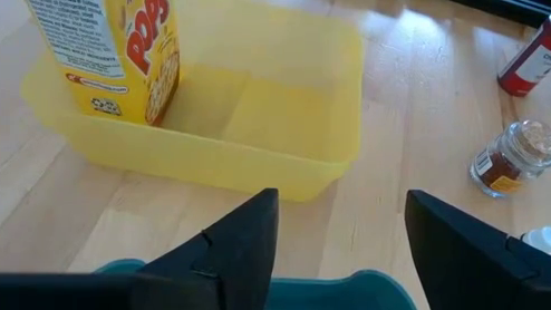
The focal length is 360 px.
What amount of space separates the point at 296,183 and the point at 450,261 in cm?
15.1

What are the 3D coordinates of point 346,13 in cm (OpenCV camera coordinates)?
(7.6, -15.1, 37.5)

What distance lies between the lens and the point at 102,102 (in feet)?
0.729

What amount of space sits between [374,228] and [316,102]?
0.381 ft

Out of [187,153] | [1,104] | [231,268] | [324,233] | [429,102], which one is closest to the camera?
[231,268]

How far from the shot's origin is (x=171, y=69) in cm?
26.5

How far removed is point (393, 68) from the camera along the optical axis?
0.340 metres

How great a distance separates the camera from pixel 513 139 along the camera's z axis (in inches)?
9.46

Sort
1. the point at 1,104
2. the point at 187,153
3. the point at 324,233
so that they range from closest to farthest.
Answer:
the point at 187,153, the point at 324,233, the point at 1,104

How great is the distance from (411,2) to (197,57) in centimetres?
26.3

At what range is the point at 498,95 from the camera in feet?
1.113

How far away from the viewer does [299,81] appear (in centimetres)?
30.7

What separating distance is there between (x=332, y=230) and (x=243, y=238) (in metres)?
0.182

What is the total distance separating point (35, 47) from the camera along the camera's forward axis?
0.984 ft

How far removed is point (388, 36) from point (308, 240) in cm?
24.0

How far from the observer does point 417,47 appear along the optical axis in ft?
1.190

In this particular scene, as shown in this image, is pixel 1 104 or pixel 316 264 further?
pixel 1 104

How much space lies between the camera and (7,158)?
24.8cm

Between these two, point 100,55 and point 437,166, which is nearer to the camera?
point 100,55

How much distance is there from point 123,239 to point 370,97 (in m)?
0.223

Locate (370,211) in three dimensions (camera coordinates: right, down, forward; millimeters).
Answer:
(69, 41, 257)

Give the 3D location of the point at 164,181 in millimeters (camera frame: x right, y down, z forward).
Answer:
(-74, 18, 253)

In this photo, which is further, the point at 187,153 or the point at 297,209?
the point at 297,209
